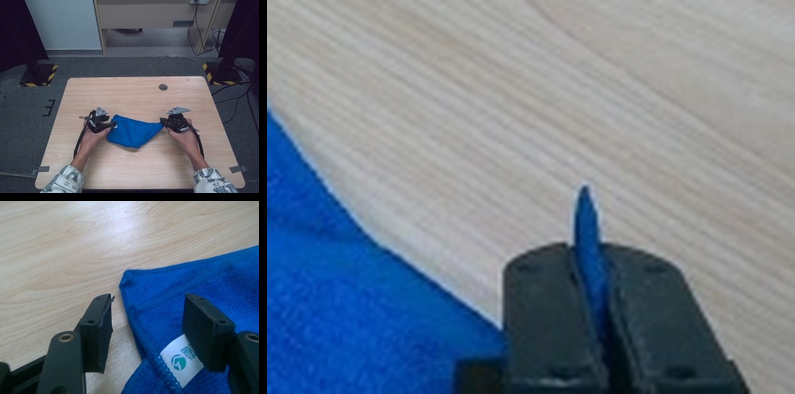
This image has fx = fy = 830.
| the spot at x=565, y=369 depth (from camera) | 80 mm |
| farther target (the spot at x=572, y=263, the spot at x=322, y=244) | the spot at x=322, y=244 |
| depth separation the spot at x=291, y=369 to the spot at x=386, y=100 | 61 mm |
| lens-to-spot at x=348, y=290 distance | 137 mm |
